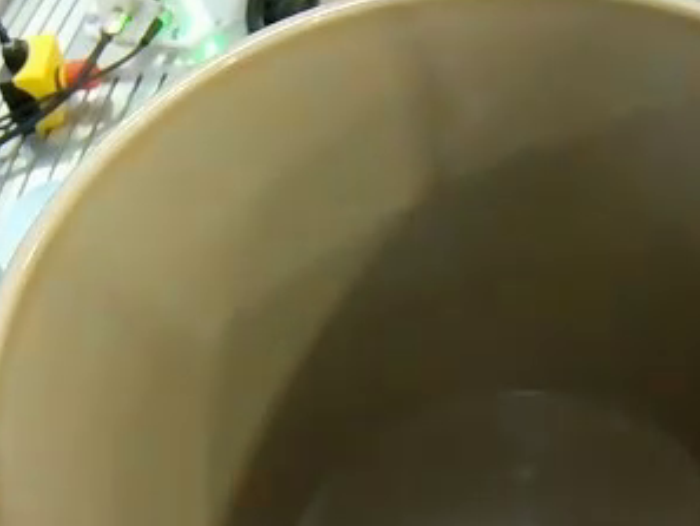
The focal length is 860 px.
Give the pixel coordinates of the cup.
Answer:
[498,472]

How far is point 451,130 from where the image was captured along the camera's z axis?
0.379 feet

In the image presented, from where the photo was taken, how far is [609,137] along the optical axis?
110mm

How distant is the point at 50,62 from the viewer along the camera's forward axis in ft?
2.855

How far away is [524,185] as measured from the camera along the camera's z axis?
4.67 inches

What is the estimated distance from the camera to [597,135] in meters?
0.111

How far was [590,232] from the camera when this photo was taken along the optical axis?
4.70 inches
